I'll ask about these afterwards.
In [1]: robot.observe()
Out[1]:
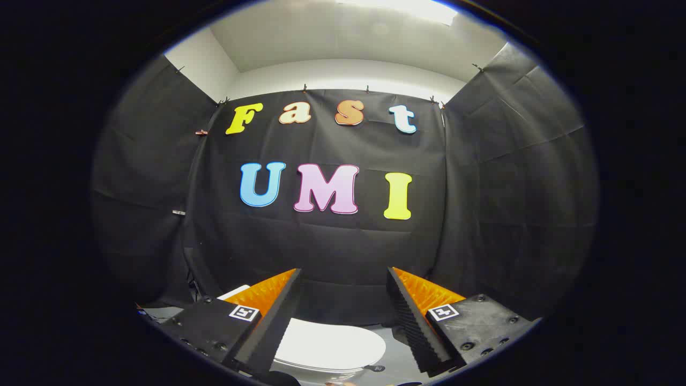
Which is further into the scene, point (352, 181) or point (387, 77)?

Point (387, 77).

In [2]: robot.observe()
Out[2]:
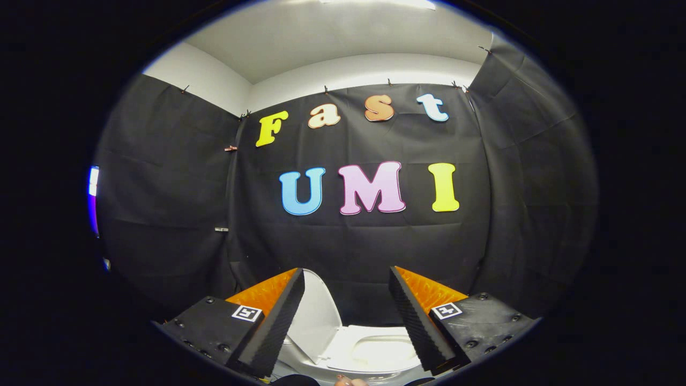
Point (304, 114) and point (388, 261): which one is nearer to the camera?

Point (388, 261).

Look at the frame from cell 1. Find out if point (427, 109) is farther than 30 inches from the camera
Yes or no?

Yes.

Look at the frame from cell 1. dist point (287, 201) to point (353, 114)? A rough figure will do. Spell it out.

Thirty-four inches.

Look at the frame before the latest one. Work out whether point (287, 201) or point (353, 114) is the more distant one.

Point (353, 114).

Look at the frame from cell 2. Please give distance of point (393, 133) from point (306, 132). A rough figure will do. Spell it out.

Twenty-four inches.

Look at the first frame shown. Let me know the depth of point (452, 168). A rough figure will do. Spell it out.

Forty-three inches.

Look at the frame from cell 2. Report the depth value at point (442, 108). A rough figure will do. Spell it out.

Forty inches.

